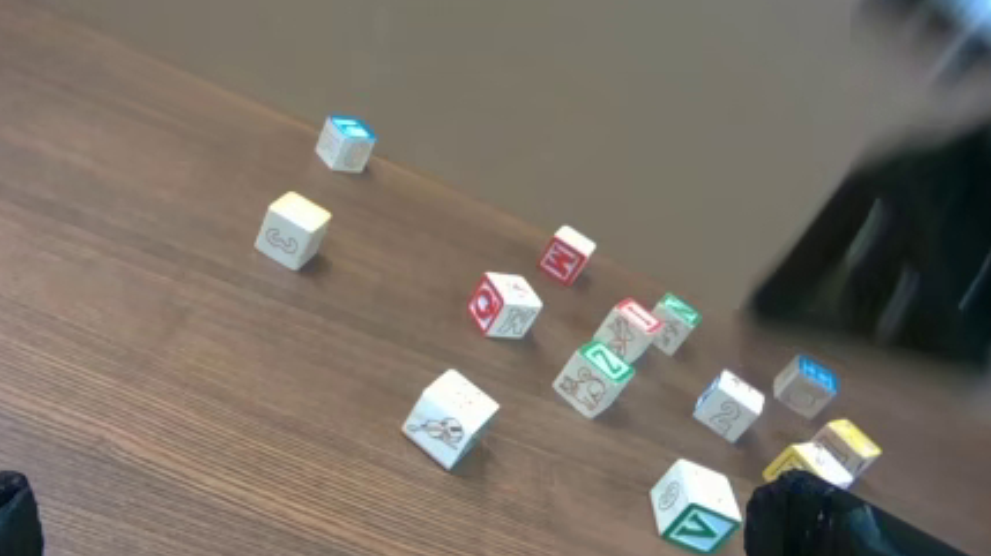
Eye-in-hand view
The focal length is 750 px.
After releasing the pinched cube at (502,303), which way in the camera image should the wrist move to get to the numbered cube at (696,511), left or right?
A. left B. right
B
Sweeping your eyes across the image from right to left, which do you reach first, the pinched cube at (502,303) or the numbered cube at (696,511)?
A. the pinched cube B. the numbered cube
B
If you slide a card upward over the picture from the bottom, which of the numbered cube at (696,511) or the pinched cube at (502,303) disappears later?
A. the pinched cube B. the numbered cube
A
